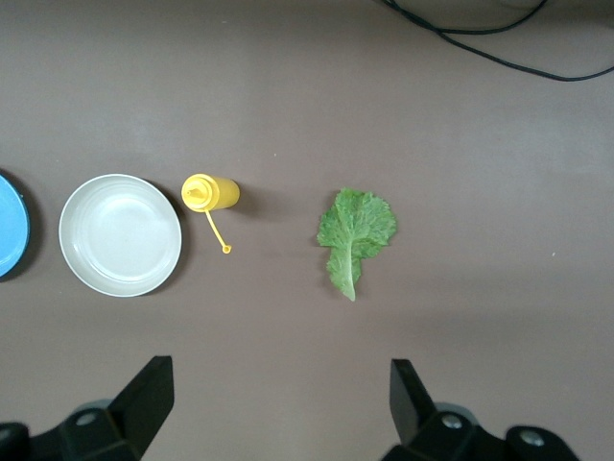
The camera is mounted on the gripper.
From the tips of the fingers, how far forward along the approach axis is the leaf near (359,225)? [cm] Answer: Around 42.6 centimeters.
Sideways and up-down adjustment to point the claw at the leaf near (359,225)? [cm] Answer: 9.3 centimeters to the right, then 2.1 centimeters up.
